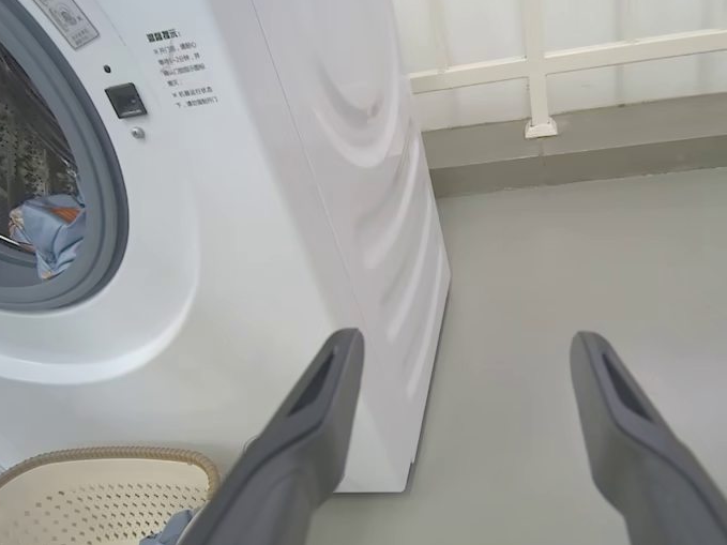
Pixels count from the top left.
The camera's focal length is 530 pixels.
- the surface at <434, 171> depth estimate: 81.1 cm
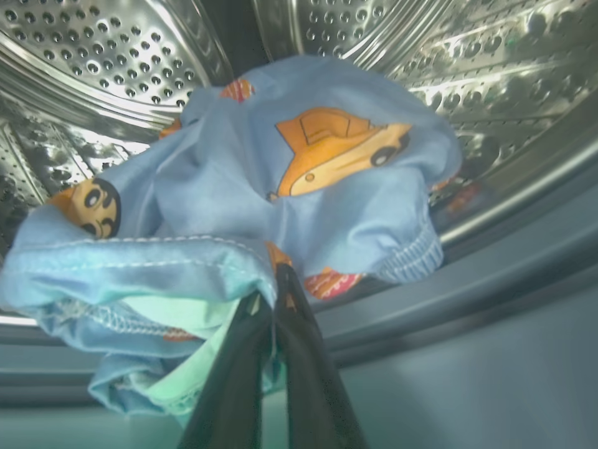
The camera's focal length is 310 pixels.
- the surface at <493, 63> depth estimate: 21.6 cm
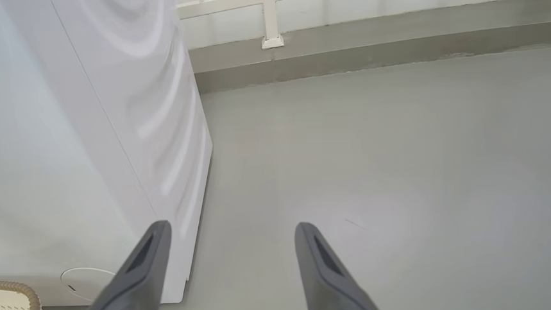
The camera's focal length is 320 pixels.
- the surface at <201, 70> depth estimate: 71.3 cm
